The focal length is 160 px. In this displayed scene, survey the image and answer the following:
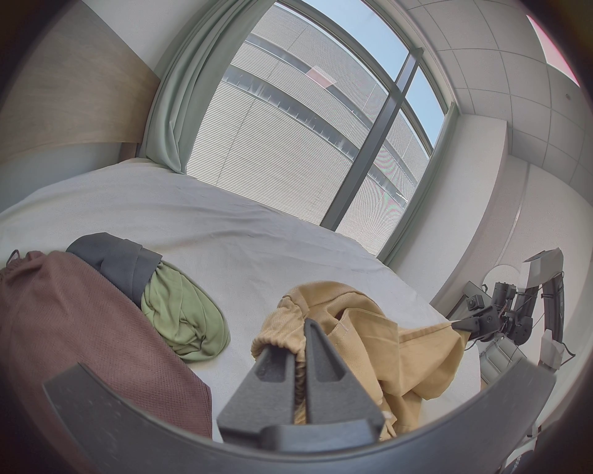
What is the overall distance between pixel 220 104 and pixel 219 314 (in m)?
1.14

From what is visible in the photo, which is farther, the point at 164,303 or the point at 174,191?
the point at 174,191

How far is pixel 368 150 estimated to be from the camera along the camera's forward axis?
4.282 ft

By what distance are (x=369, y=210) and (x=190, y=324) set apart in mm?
1776

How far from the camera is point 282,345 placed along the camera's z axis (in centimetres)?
6.1

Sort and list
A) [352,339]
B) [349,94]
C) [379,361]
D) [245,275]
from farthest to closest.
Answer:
[349,94] → [245,275] → [379,361] → [352,339]

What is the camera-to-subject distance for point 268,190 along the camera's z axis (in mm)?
1184

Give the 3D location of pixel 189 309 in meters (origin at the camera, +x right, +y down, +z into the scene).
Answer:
(-0.133, 0.089, 0.166)

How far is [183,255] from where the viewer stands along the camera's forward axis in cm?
28.3

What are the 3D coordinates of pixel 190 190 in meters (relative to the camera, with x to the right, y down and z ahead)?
(-0.469, -0.209, 0.617)

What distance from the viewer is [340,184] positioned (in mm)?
1458

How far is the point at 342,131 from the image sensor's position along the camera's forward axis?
120.5 cm

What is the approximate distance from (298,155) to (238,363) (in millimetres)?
1271

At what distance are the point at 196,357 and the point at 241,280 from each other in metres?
0.18

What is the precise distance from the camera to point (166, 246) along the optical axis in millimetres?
269

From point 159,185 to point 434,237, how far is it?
2482mm

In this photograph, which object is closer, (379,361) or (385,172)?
(379,361)

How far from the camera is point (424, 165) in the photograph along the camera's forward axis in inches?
67.84

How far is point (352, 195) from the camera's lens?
4.656 feet

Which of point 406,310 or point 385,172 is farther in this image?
point 385,172

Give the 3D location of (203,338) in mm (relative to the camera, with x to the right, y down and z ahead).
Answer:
(-114, 124, 159)

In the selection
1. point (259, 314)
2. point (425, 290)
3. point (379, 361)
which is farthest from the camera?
point (425, 290)

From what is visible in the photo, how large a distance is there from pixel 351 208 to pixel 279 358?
1.59 meters
